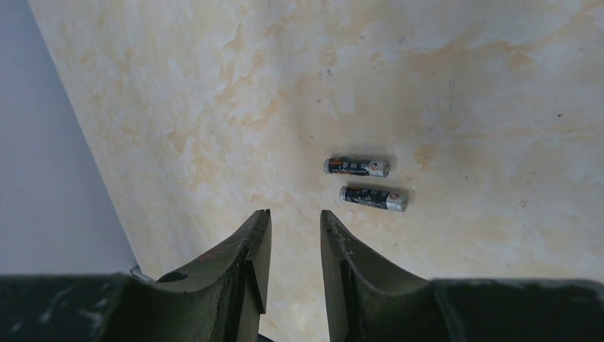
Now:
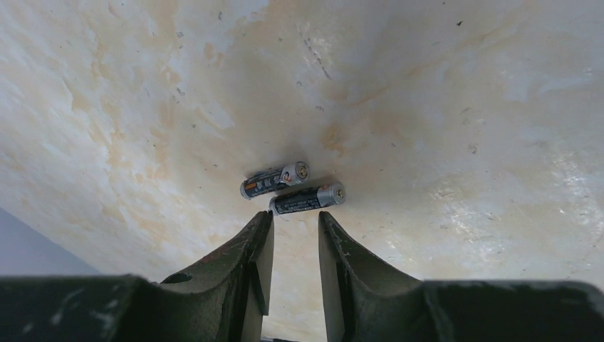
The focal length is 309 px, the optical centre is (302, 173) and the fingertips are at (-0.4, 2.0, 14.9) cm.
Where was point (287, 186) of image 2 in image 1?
[367, 175]
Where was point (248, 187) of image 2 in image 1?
[333, 163]
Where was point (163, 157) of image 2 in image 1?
[271, 112]
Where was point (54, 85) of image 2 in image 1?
[227, 24]
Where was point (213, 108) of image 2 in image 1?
[346, 95]
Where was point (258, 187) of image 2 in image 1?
[343, 166]
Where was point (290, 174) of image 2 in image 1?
[377, 165]
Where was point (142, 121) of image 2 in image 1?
[277, 79]
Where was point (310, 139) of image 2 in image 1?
[406, 148]
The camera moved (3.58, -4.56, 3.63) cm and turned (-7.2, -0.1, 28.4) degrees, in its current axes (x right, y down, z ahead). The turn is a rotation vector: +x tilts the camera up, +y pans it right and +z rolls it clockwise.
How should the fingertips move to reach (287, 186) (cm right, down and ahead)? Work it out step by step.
Same point in image 1: (367, 175)
Lens distortion: small
With the camera's turn undone = (367, 175) rotated by (7.2, 0.1, -28.4) degrees = (352, 106)
Shift in y = 106 - 186 = -80 px
Pixels from centre = 106 - 173 = -67 px
Depth = (focal length · move down - pixels from centre · move ahead) / shift = (309 · (-4.56) - (-67) · 3.63) / (-80) = (-1409.04 - (-243.21)) / (-80) = -1165.83 / (-80) = 14.6 cm
Right of the camera = (x - centre x) · depth / focal length = (287 - 302) · 14.6 / 309 = -0.7 cm
Down from the camera = (y - centre y) · depth / focal length = (186 - 173) · 14.6 / 309 = 0.6 cm
From the fingertips = (right, down, depth) - fingertips = (-0.7, 0.6, 14.6) - (-0.4, 2.0, 14.9) = (-0.3, -1.4, -0.3) cm
Between the fingers? maybe
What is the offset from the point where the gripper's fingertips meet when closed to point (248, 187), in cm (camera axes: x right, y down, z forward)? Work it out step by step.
Same point in image 1: (333, 163)
Lens distortion: small
With the camera's turn undone = (333, 163) rotated by (7.2, 0.1, -28.4) degrees = (316, 111)
Shift in y = 111 - 187 = -76 px
Pixels from centre = 111 - 173 = -62 px
Depth = (focal length · move down - pixels from centre · move ahead) / shift = (309 · (-4.56) - (-62) · 3.63) / (-76) = (-1409.04 - (-225.06)) / (-76) = -1183.98 / (-76) = 15.6 cm
Right of the camera = (x - centre x) · depth / focal length = (248 - 302) · 15.6 / 309 = -2.7 cm
Down from the camera = (y - centre y) · depth / focal length = (187 - 173) · 15.6 / 309 = 0.7 cm
From the fingertips = (right, down, depth) - fingertips = (-2.7, 0.7, 15.6) - (-0.4, 2.0, 14.9) = (-2.3, -1.3, 0.7) cm
Between the fingers? maybe
